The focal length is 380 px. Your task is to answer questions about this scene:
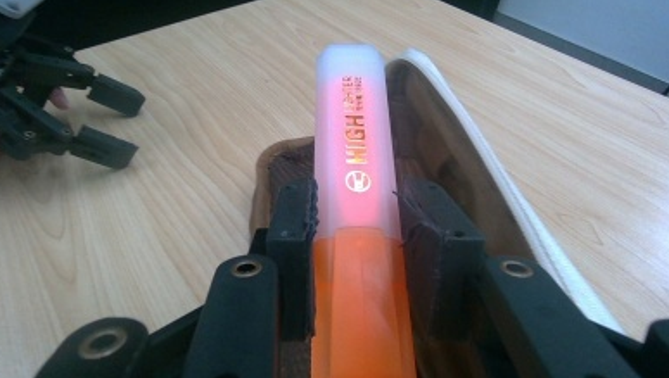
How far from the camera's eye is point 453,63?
0.401 metres

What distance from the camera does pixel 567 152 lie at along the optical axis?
309 mm

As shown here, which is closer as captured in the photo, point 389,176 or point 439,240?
point 439,240

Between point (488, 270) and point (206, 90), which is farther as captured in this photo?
point (206, 90)

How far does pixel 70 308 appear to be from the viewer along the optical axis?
213 millimetres

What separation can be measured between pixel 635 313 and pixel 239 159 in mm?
277

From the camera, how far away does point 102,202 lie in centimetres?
26.6

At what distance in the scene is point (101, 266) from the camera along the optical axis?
0.232 metres

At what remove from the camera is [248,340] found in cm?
5.3

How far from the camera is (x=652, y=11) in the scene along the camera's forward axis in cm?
135.2

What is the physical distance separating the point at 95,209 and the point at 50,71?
0.116 meters

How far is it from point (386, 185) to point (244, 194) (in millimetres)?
191

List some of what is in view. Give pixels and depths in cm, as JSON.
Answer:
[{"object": "highlighter", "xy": [351, 204], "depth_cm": 9.5}]

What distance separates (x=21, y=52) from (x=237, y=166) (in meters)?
0.169

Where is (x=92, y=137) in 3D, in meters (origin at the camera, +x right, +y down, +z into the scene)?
(-0.170, -0.036, 0.258)

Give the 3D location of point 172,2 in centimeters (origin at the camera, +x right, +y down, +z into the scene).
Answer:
(-22.2, -25.5, 50.3)

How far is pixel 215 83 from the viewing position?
0.369m

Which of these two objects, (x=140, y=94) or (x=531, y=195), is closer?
(x=531, y=195)
